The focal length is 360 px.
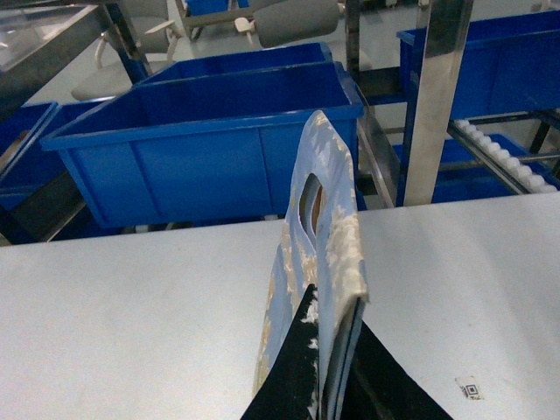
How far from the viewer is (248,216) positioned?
1.833ft

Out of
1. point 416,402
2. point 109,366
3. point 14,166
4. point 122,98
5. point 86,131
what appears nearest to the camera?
point 416,402

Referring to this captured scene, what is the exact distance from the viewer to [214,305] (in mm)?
403

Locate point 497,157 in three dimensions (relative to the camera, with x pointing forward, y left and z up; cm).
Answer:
(64.0, -38.0, 11.2)

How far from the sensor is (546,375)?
1.001ft

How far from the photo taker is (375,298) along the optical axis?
38.1 cm

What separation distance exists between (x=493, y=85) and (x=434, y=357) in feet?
2.228

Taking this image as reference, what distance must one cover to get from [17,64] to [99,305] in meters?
0.533

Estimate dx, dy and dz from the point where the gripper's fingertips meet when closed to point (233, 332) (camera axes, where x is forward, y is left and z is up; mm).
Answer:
(275, 69, -100)

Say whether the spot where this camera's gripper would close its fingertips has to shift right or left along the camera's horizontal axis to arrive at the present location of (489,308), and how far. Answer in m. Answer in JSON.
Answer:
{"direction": "right", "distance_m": 0.195}

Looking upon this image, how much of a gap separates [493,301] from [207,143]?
1.294 ft

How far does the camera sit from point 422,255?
1.347 ft

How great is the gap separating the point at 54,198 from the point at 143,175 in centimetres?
28.8

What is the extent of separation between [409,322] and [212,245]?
263 millimetres

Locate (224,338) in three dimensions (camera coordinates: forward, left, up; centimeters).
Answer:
(37.1, 6.9, -12.8)

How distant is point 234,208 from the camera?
0.551m

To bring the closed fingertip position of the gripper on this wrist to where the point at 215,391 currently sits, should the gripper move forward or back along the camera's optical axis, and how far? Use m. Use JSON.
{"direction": "forward", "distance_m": 0.231}

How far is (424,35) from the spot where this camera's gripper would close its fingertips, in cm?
30.9

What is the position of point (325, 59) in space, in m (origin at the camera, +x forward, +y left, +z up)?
(0.809, -0.082, 0.365)

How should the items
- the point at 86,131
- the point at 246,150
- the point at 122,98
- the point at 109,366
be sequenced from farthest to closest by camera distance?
the point at 122,98
the point at 86,131
the point at 246,150
the point at 109,366

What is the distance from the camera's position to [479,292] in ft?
1.211

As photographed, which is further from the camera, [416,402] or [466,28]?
[466,28]

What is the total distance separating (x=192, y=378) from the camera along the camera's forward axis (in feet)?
1.128

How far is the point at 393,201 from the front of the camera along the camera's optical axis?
602mm

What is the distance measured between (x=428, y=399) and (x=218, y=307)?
361 mm

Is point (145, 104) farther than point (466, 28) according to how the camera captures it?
Yes
